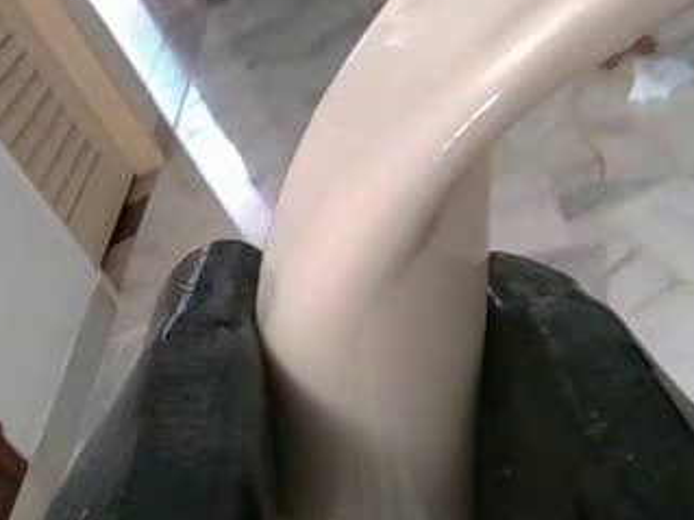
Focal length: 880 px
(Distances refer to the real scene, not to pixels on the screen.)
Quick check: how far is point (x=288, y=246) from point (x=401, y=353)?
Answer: 1.3 centimeters
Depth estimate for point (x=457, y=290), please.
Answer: 7.3 centimeters
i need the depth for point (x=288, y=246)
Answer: 7.2 centimeters
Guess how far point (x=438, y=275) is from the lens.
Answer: 7.1 centimeters
